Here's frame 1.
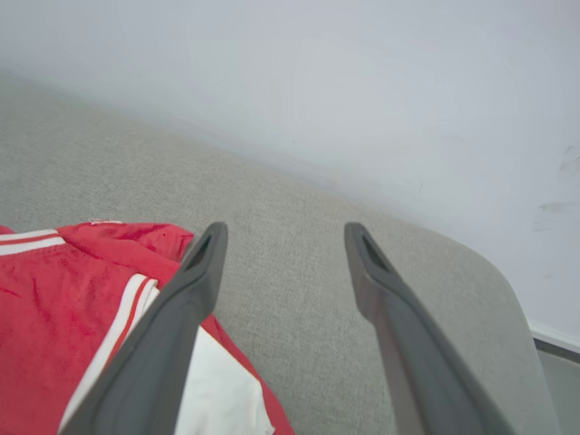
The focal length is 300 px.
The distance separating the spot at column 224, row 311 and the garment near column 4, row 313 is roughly 15 centimeters.
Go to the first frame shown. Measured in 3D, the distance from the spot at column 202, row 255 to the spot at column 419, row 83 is 43 centimeters.
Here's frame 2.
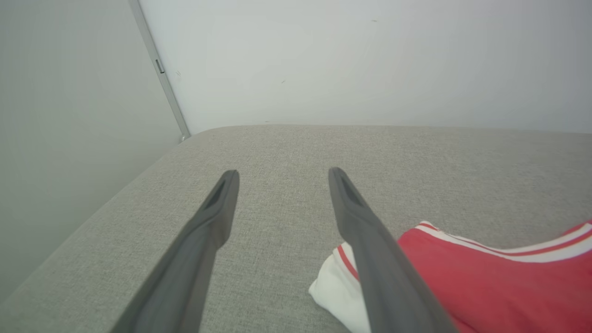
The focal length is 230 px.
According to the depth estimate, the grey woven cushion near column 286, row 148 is 36 centimeters from the camera.
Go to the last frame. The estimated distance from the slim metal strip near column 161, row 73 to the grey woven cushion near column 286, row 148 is 50 centimeters.
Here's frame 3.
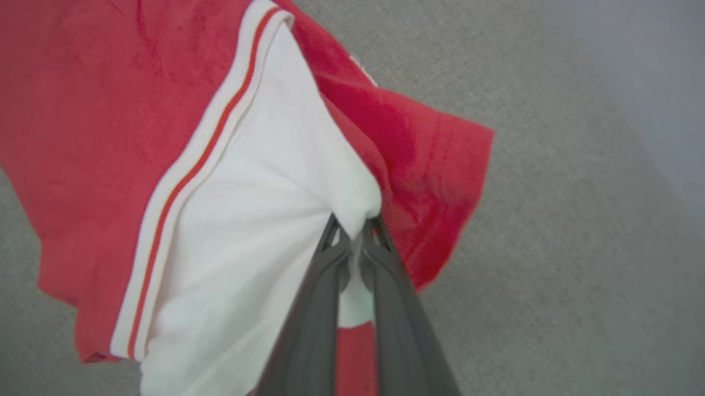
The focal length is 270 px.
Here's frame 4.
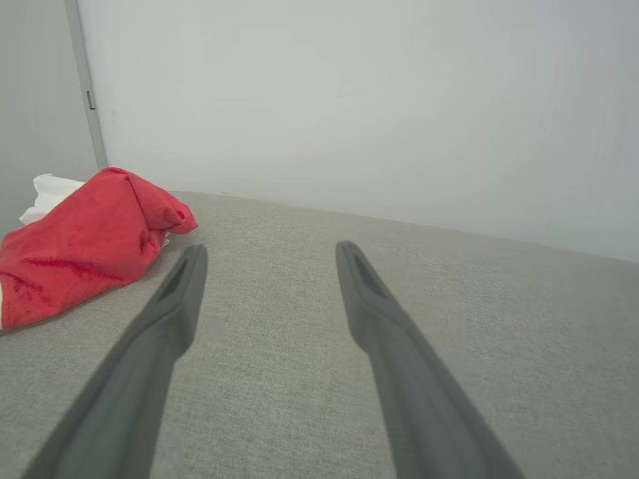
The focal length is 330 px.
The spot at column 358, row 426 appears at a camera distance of 22 centimeters.
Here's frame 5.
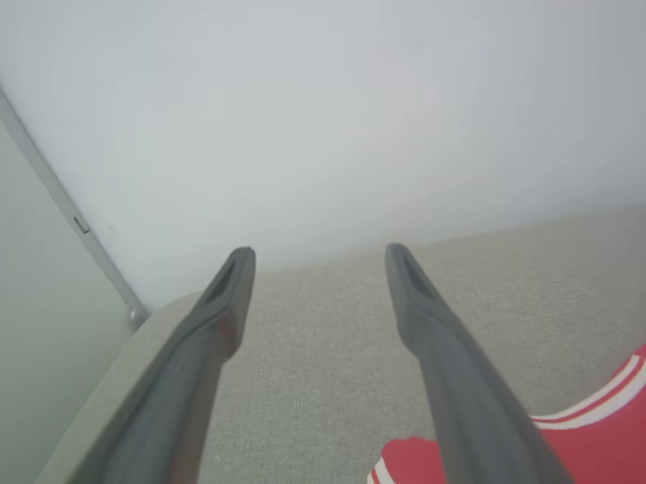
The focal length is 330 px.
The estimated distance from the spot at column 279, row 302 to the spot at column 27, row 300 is 42 centimeters.
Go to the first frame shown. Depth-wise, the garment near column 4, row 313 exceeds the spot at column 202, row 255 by 9 centimeters.
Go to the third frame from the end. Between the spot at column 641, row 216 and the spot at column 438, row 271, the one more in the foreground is the spot at column 438, row 271.
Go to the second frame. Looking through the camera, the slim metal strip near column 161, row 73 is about 63 centimeters away.
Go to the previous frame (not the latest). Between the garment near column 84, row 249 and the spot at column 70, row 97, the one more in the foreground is the garment near column 84, row 249.
